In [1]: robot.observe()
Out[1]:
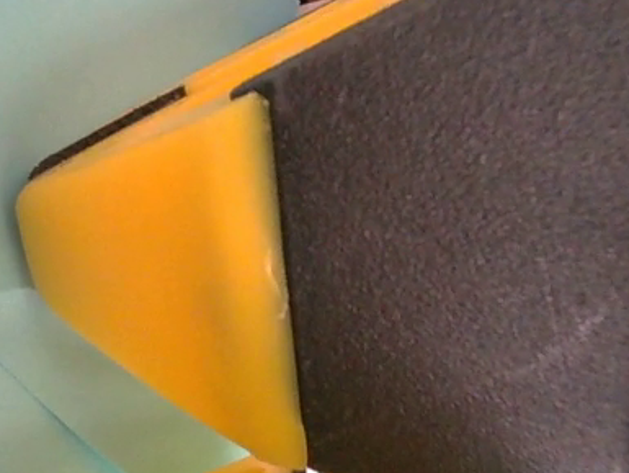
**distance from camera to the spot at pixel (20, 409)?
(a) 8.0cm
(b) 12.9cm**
(a) 8.0cm

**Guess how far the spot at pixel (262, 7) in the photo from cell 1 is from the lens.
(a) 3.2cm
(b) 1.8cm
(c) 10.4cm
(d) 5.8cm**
(c) 10.4cm

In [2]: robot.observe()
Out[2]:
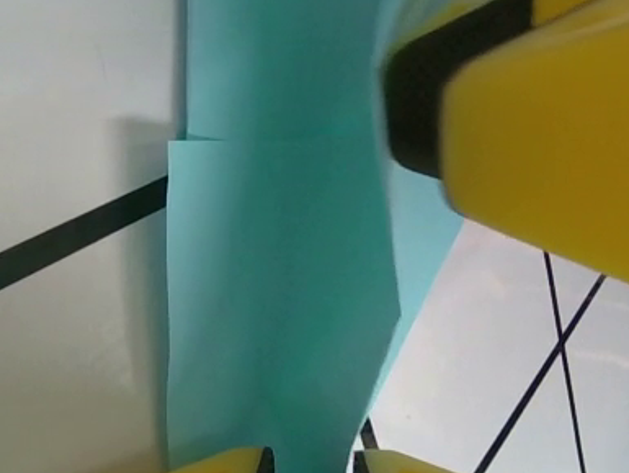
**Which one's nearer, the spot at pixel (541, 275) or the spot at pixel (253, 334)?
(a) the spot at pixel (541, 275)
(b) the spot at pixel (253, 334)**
(b) the spot at pixel (253, 334)

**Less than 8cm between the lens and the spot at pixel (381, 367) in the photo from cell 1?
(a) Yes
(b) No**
(a) Yes

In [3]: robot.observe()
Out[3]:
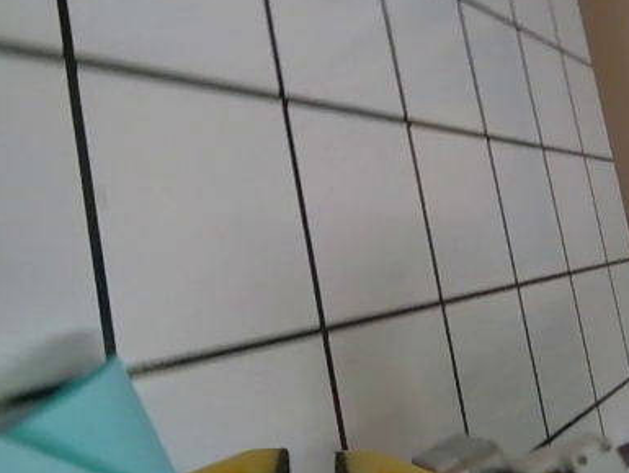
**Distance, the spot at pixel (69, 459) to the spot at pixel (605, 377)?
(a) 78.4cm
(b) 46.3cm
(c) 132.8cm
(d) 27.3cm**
(b) 46.3cm

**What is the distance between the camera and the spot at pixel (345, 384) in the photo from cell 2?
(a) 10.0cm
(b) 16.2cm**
(a) 10.0cm

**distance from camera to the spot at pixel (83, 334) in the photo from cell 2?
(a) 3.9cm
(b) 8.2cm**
(b) 8.2cm

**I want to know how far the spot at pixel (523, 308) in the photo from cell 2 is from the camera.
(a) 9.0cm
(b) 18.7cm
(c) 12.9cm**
(b) 18.7cm

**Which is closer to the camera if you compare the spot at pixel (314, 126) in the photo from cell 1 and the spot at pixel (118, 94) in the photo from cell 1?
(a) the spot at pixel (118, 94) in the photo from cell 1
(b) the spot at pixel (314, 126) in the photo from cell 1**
(b) the spot at pixel (314, 126) in the photo from cell 1

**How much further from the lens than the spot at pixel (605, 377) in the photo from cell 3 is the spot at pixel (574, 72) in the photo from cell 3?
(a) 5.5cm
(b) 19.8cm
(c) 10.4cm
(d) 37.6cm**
(c) 10.4cm

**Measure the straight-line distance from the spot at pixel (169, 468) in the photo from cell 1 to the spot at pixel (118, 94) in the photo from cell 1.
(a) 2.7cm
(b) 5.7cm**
(b) 5.7cm

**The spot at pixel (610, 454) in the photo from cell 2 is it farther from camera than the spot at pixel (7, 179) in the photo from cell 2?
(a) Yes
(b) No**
(a) Yes

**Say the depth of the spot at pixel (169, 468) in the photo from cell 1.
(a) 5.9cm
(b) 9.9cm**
(b) 9.9cm

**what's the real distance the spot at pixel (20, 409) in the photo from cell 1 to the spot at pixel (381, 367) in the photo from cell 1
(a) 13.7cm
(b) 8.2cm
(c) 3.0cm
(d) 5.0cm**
(d) 5.0cm

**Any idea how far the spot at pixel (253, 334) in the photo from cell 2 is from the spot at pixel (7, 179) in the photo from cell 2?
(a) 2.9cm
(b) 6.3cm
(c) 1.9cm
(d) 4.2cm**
(d) 4.2cm

